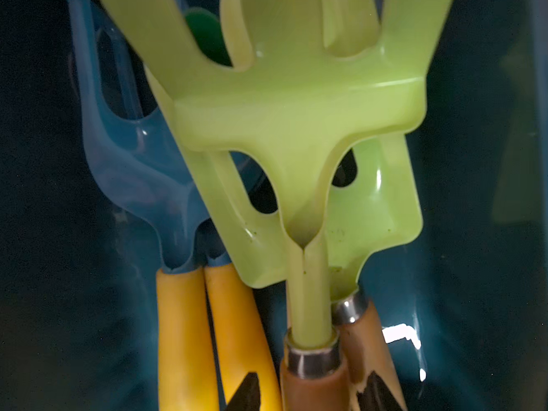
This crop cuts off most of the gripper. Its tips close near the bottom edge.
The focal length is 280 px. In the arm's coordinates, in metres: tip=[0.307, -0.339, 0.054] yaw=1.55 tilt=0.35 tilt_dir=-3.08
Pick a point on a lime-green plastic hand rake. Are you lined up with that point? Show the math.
Lime-green plastic hand rake: at (298, 118)
Where the gripper would land: (309, 390)
Offset right in the picture: about -0.003 m
Offset up in the picture: about 0.081 m
Picture right, in the arm's axes = (cos(yaw), sin(yaw)) = (cos(1.55), sin(1.55)) = (0.021, 1.000)
Picture up, in the arm's axes = (-sin(yaw), cos(yaw)) = (-1.000, 0.021)
Move = offset right * picture right + offset up * picture up = -0.003 * (0.021, 1.000) + 0.081 * (-1.000, 0.021) = (-0.081, -0.001) m
Target = tip + move = (0.307, -0.339) + (-0.081, -0.001) = (0.226, -0.340) m
Length of the move = sqrt((-0.081)^2 + (-0.001)^2) = 0.081 m
Lined up (within 0.02 m)? 0.081 >= 0.02, so no
